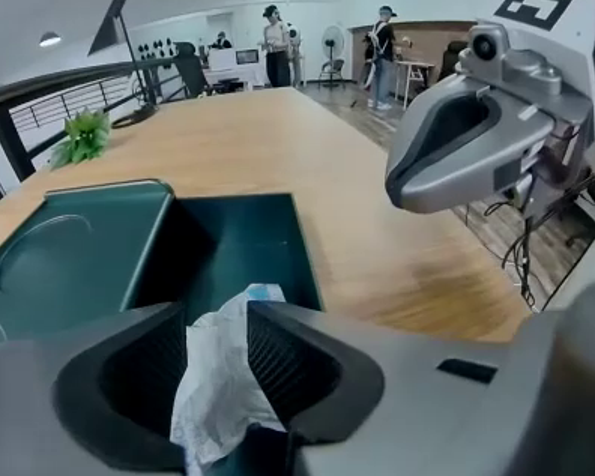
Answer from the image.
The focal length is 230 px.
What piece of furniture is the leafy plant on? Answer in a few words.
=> On the wooden table
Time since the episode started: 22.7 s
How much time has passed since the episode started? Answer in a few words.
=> 22.7 seconds
Give me the range from the camera to the plant at (86, 134). In mm, please. Just the number.
=> 346
From the plant at (86, 134), how far is the surface at (329, 275), in mm? Just the number.
=> 602
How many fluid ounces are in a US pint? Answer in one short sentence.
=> There are 16 US fluid ounces in a US pint.
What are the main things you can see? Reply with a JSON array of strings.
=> ["wooden table", "dark green container", "crumpled white item", "green plant", "robot grippers", "people", "standing fan", "chairs"]
does the surface at (410, 245) sit closer to the lens than the surface at (376, 84) does
=> yes
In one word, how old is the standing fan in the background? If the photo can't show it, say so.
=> Unknown
Estimate how far from the lens the surface at (72, 257) is. In mm, please. Just the number.
=> 103
